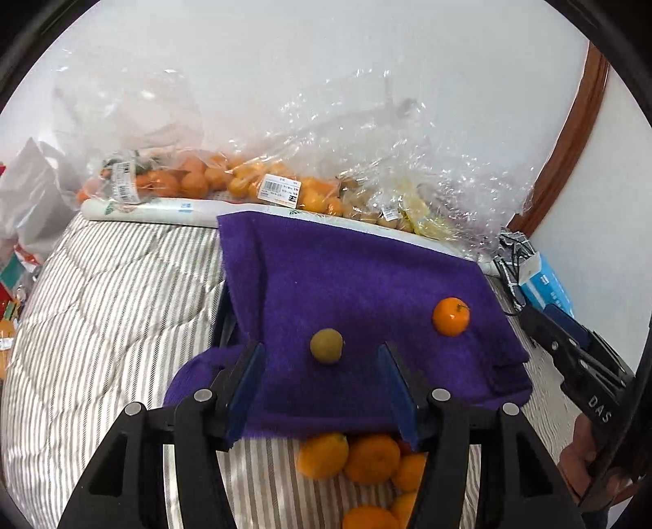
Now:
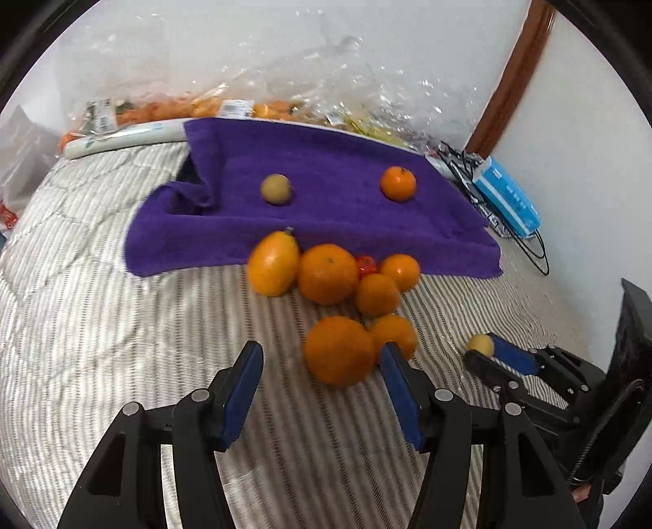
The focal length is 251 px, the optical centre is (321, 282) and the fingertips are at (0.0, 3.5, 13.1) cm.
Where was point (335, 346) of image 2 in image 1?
out of view
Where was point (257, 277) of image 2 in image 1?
[307, 470]
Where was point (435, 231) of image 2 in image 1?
[480, 377]
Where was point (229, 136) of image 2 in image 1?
[272, 243]
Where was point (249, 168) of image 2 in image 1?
[294, 294]
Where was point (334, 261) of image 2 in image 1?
[380, 458]
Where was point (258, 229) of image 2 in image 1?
[311, 430]
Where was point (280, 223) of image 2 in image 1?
[334, 425]
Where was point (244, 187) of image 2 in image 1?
[290, 330]
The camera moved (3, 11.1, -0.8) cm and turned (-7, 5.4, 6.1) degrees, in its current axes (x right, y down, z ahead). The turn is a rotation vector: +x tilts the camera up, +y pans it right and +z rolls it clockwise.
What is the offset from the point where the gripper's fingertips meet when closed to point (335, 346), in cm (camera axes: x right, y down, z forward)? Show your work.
Match in image 1: out of view, so can't triangulate
Depth by eye ≈ 12.4 cm
Right of the camera = (x - centre x) · depth / focal length = (335 - 321) · 12.4 / 251 = 0.7 cm
Down from the camera = (y - centre y) · depth / focal length = (346 - 282) · 12.4 / 251 = 3.2 cm
Offset = (right, down, depth) - fingertips = (0.7, 3.2, 12.4) - (0.0, 3.5, 13.1) = (0.7, -0.3, -0.7) cm
Between the fingers? yes
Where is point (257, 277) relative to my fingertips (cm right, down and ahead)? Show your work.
Match in image 1: (307, 470)
Lens distortion: too large to triangulate
Depth by eye ≈ 15.2 cm
Right of the camera = (x - centre x) · depth / focal length = (257 - 321) · 15.2 / 251 = -3.9 cm
Down from the camera = (y - centre y) · depth / focal length = (277 - 282) · 15.2 / 251 = -0.3 cm
Offset = (right, down, depth) - fingertips = (-3.9, -0.3, 15.2) - (0.0, 3.5, 13.1) = (-3.9, -3.8, 2.1) cm
Between the fingers? no
